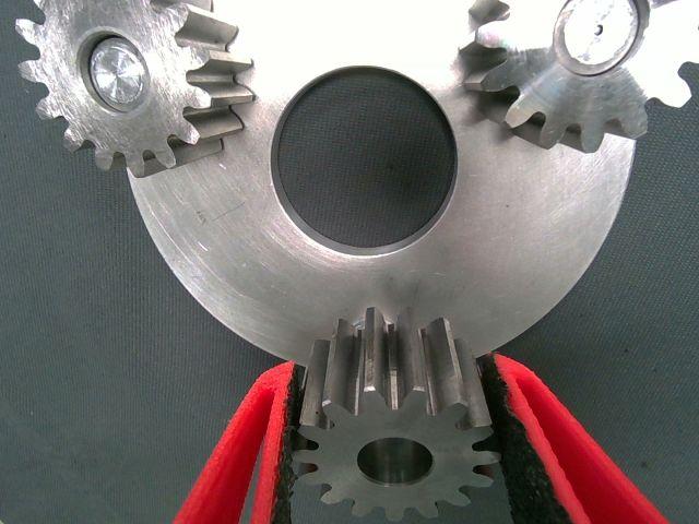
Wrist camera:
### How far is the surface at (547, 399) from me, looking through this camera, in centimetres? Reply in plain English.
From where the picture was taken, the surface at (547, 399) is about 7.5 cm away.

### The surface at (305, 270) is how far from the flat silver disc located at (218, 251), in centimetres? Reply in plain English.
Between the flat silver disc located at (218, 251) and the surface at (305, 270), the distance is 2.6 cm.

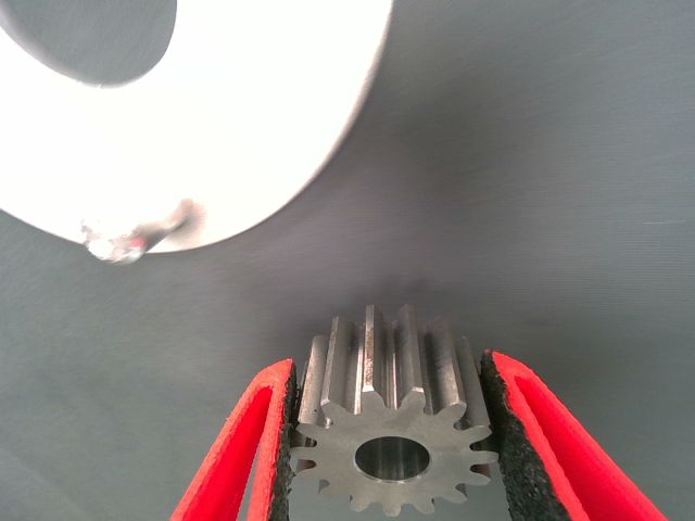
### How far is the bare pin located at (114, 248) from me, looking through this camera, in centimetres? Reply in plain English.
From where the picture was taken, the bare pin located at (114, 248) is about 9.6 cm away.

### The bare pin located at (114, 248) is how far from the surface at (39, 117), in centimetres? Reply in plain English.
Between the surface at (39, 117) and the bare pin located at (114, 248), the distance is 4.0 cm.

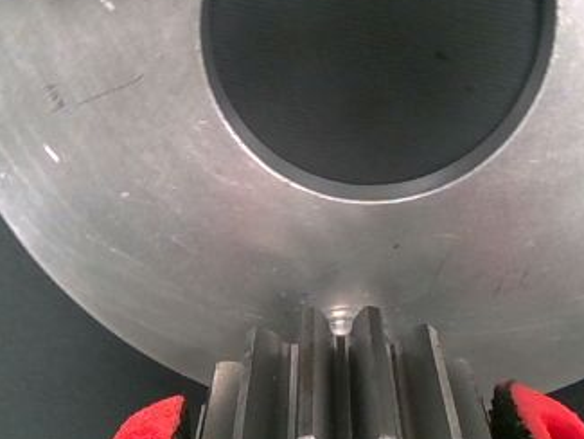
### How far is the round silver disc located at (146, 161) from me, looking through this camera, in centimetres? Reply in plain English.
From where the picture was taken, the round silver disc located at (146, 161) is about 10.6 cm away.

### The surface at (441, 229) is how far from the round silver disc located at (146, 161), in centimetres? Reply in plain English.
Between the round silver disc located at (146, 161) and the surface at (441, 229), the distance is 4.7 cm.

